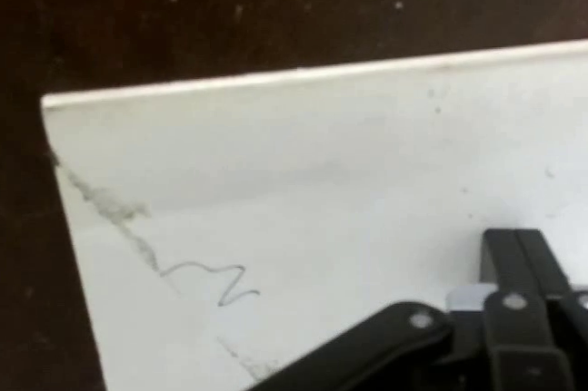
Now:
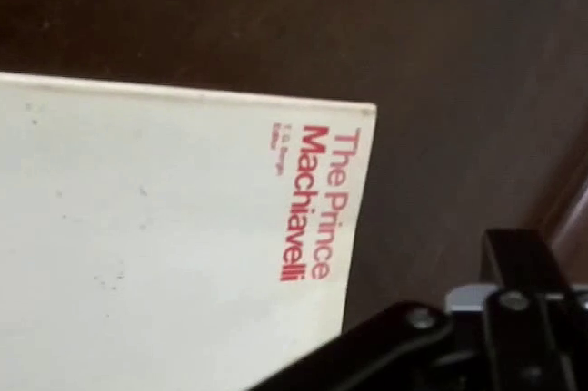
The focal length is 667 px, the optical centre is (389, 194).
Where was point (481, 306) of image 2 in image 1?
on the gripper
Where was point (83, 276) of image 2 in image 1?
hidden
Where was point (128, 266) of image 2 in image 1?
hidden
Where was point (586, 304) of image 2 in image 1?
on the gripper
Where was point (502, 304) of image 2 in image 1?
on the gripper
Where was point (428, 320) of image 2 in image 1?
on the gripper
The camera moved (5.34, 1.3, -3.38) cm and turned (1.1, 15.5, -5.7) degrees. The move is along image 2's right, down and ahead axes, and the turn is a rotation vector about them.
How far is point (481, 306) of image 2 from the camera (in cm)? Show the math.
In image 1: it moves with the camera, so can't triangulate
Depth ≈ 13.1 cm
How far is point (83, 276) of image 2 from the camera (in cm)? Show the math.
In image 1: hidden, so can't triangulate
Depth ≈ 20.8 cm
